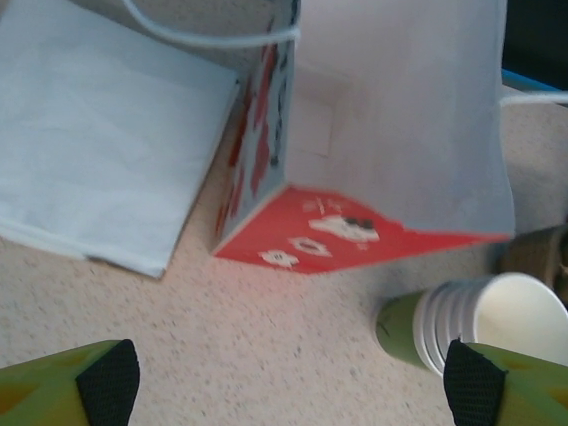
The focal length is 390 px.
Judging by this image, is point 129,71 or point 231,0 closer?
point 129,71

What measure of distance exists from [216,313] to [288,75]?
27.1 cm

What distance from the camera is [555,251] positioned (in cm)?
39.2

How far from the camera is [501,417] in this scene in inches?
2.73

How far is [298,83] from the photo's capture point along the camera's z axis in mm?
461

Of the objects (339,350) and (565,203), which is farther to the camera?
(565,203)

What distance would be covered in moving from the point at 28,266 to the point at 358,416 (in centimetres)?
35.0

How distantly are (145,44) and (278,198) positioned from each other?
271 millimetres

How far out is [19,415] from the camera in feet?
0.194

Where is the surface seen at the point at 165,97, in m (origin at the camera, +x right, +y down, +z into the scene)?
(-0.108, -0.105, 0.355)

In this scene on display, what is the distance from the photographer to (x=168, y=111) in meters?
0.353

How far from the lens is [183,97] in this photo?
360 millimetres

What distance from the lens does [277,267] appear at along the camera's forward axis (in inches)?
15.73

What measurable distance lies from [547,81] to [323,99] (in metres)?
0.396

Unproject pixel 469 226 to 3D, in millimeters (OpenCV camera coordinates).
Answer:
(93, 7, 195)

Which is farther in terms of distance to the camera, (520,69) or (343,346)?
(520,69)

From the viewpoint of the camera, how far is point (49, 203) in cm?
31.2

